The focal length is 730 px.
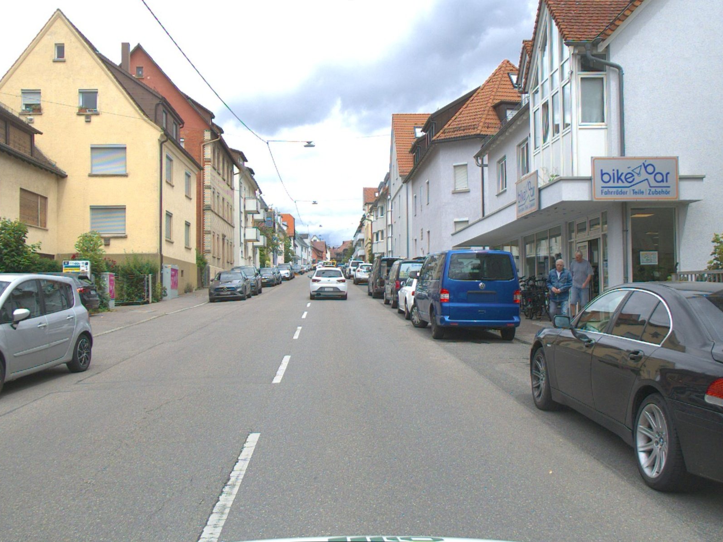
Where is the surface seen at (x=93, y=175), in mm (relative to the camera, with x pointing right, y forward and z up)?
(-13280, 35923, 4501)

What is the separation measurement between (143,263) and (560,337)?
1172 inches

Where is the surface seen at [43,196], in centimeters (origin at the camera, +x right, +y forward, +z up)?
(-1485, 3381, 333)

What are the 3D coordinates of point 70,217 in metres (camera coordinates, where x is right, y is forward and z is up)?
(-14.36, 35.71, 2.53)

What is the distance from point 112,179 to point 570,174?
82.5 ft

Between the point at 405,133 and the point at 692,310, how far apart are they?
59935 millimetres

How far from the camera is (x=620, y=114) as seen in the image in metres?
17.0

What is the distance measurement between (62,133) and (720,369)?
36.2 metres

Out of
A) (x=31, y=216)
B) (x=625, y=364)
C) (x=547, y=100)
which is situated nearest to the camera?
(x=625, y=364)

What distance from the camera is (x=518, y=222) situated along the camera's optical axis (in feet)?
69.5

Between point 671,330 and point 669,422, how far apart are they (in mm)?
664

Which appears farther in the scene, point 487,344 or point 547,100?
point 547,100

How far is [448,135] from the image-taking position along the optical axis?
135ft

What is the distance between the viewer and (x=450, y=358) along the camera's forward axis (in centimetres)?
1258

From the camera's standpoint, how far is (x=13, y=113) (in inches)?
1411

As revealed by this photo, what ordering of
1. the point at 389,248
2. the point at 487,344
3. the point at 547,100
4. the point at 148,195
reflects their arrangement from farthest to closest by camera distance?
1. the point at 389,248
2. the point at 148,195
3. the point at 547,100
4. the point at 487,344

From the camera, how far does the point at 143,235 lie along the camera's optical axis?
3584cm

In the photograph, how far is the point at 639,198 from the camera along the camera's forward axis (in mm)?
16593

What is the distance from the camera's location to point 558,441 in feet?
21.8

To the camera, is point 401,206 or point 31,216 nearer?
point 31,216

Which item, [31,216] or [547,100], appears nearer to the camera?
[547,100]

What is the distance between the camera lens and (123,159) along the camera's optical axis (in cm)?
3607

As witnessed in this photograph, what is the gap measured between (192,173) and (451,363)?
3530 cm
